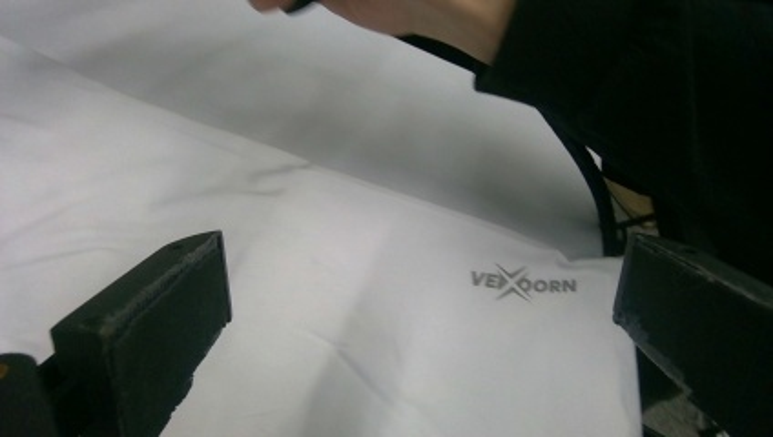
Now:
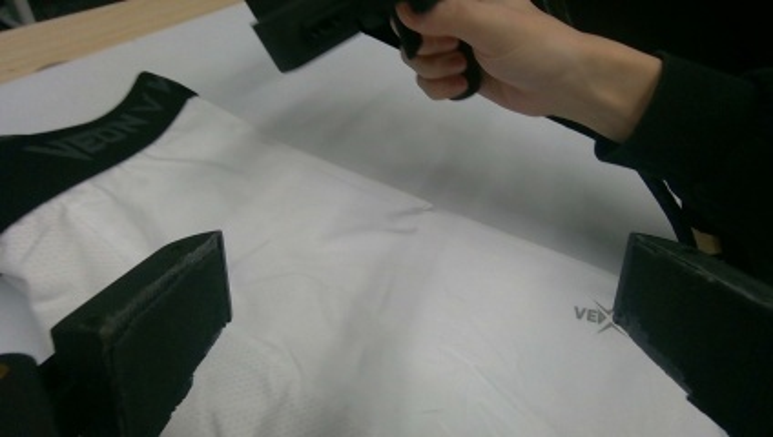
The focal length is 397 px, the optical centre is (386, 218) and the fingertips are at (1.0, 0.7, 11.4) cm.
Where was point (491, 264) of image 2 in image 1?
[375, 228]
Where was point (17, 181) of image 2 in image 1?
out of view
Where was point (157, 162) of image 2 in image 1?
out of view
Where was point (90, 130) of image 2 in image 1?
out of view
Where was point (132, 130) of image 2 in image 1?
out of view
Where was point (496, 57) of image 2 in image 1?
out of view
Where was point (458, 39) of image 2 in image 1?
out of view
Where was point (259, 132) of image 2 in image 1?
[74, 70]
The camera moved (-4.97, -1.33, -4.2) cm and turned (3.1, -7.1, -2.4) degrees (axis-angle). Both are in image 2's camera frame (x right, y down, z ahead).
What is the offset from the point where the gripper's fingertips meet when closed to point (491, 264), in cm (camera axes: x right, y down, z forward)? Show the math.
Match in image 1: (375, 228)
Lens distortion: small
Corrected for the turn = (375, 228) rotated by (-3.1, 7.1, 2.4) degrees = (423, 250)
Parallax in x = 423 - 491 = -68 px
Pixels from centre = 423 - 386 = 37 px
Depth = (focal length * move right - pixels from centre * move ahead) / parallax = (397 * (-4.97) - 37 * (-4.2)) / (-68) = (-1973.09 - (-155.4)) / (-68) = -1817.69 / (-68) = 26.7 cm
Right of the camera = (x - centre x) * depth / focal length = (491 - 386) * 26.7 / 397 = 7.1 cm
Down from the camera = (y - centre y) * depth / focal length = (264 - 218) * 26.7 / 397 = 3.1 cm
Offset = (right, down, depth) - fingertips = (7.1, 3.1, 26.7) - (1.0, 0.7, 11.4) = (6.1, 2.4, 15.3) cm
Is that point where the fingertips would close? no
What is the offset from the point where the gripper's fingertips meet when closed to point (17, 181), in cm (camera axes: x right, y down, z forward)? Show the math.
Match in image 1: out of view, so can't triangulate
Depth by eye: about 17.6 cm
Right of the camera: about -16.5 cm
Down from the camera: about -1.7 cm
Offset = (right, down, depth) - fingertips = (-16.5, -1.7, 17.6) - (1.0, 0.7, 11.4) = (-17.5, -2.4, 6.2) cm
Is that point where the fingertips would close? no
